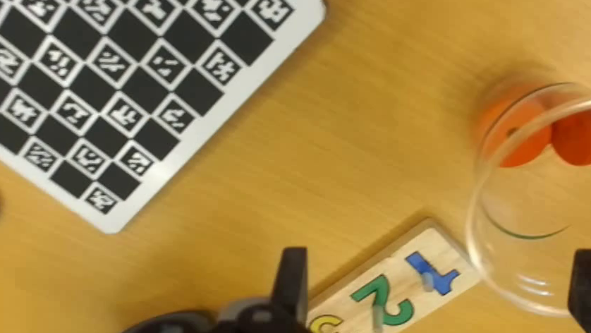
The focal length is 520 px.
The camera's distance to point (1, 282) comes out to 37.4cm.
As the crow flies, point (202, 184) to point (1, 282) is 17.1cm.
From the viewpoint of this photo, point (4, 243) is 35.8cm away.
Measured from the camera, point (140, 28) is 26.5cm away.
In this image, the depth of point (202, 184) is roughly 31.9cm.
The picture puts point (470, 274) at a depth of 31.5cm.
From point (470, 274) to point (452, 180) it is 6.4cm.
Of point (583, 321) and point (452, 180), the camera is closer to point (583, 321).
